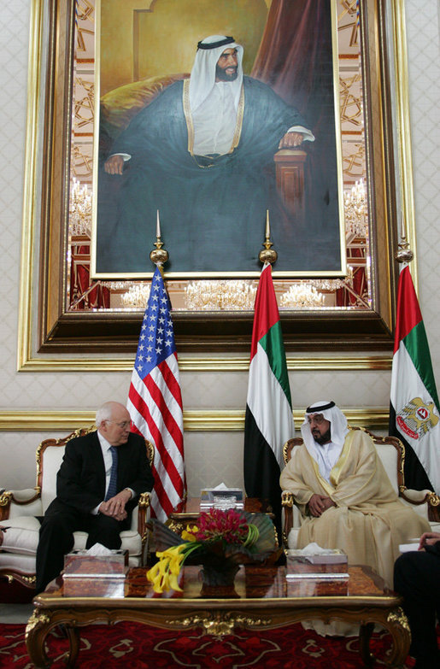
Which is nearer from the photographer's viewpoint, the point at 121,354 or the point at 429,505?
the point at 429,505

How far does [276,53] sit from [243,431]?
3.34 metres

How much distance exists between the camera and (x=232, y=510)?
261 cm

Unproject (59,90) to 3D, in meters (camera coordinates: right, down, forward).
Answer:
(-1.41, -2.15, 5.36)

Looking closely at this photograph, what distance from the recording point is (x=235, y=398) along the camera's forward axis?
4996mm

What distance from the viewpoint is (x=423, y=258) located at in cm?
513

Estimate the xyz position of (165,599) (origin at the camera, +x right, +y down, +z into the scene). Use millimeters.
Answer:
(-213, 1033, 2379)

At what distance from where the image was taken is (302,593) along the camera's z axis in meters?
2.44

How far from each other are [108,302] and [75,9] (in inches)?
107

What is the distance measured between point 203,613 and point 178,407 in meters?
2.42

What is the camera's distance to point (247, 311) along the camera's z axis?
16.5 ft

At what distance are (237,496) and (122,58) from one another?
3.98 m

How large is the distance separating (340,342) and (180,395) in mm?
1384

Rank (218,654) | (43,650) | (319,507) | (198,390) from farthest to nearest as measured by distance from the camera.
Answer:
(198,390), (319,507), (218,654), (43,650)

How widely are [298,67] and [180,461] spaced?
3.57m

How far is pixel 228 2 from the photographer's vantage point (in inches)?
216

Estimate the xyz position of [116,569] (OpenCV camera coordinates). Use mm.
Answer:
(-445, 1012, 2627)

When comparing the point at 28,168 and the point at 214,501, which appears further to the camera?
the point at 28,168

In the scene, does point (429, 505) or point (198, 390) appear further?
point (198, 390)

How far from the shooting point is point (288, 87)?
5.38 meters

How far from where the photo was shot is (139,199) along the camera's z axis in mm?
5230

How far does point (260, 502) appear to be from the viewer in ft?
13.2

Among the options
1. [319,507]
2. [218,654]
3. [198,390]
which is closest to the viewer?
[218,654]
